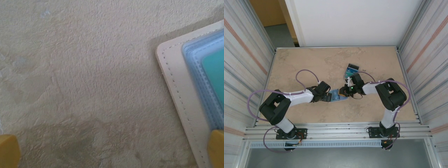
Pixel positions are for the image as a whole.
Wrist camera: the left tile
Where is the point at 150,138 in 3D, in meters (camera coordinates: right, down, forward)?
(0.020, 0.028, 0.100)

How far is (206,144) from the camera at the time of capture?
99 mm

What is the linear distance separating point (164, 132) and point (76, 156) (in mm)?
47

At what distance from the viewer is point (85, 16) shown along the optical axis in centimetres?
9.7

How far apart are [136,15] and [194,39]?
32mm

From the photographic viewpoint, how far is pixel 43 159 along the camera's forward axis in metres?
0.101

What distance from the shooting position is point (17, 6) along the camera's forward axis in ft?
0.318

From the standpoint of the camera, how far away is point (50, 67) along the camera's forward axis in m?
0.099

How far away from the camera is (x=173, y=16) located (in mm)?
96

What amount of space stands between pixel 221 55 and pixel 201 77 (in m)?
0.013

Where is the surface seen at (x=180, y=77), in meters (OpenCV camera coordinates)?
(0.035, -0.003, 0.098)

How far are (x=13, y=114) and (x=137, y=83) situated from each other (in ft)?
0.219

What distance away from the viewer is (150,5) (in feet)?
0.316

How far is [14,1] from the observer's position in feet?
0.318

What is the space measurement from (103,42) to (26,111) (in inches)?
2.13

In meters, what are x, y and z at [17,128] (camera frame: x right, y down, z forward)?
(-0.050, 0.023, 0.101)

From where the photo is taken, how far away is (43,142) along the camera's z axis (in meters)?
0.101

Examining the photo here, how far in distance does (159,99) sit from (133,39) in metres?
0.033
